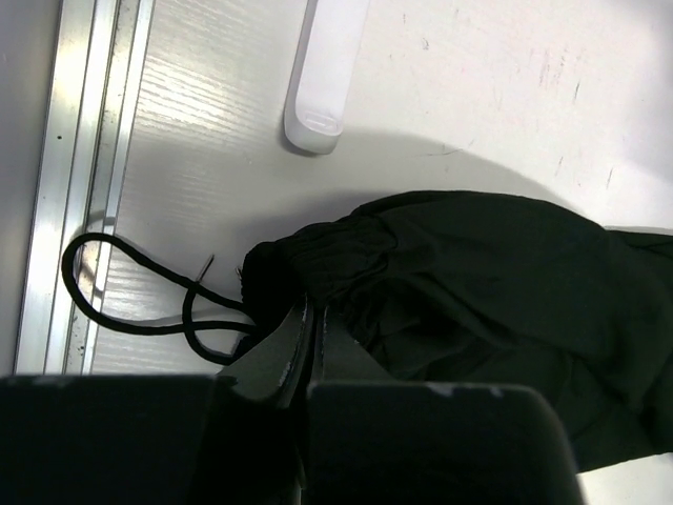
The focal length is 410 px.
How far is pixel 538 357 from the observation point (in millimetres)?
348

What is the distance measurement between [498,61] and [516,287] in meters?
0.163

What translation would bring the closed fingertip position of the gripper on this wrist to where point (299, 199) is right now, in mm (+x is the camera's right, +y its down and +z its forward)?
(-16, -52, 103)

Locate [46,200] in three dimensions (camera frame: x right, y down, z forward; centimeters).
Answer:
(-15.0, -2.9, 21.2)

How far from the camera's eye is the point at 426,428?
1.22 inches

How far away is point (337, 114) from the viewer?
0.228m

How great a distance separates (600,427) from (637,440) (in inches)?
2.67

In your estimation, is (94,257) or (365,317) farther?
(365,317)

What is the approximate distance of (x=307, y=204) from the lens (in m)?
0.256

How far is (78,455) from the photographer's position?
30mm

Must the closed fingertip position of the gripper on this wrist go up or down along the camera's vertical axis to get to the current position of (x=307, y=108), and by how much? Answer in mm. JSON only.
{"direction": "up", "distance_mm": 96}

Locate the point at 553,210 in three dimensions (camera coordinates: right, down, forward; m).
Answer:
(0.163, -0.033, 0.304)

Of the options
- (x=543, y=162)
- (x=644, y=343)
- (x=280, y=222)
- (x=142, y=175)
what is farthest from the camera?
(x=644, y=343)

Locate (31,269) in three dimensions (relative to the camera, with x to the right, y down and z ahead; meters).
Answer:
(-0.162, 0.008, 0.217)

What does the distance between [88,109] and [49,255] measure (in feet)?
0.261

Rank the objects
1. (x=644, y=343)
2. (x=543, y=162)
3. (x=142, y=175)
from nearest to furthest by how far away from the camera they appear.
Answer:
(x=142, y=175) < (x=543, y=162) < (x=644, y=343)

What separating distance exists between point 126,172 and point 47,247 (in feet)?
0.194

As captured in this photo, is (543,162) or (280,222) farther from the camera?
(543,162)

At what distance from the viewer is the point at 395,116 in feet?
0.865

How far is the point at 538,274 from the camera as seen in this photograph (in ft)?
1.040

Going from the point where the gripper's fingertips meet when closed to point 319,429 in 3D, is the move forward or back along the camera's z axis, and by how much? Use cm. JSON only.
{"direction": "back", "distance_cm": 11.8}

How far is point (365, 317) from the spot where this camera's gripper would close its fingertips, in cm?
11.9

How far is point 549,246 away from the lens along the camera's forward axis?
31.1 centimetres

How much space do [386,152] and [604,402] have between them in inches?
13.11

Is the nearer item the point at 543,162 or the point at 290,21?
the point at 290,21

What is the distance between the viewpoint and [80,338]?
0.755 ft

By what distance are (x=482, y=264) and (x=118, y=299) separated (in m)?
0.234
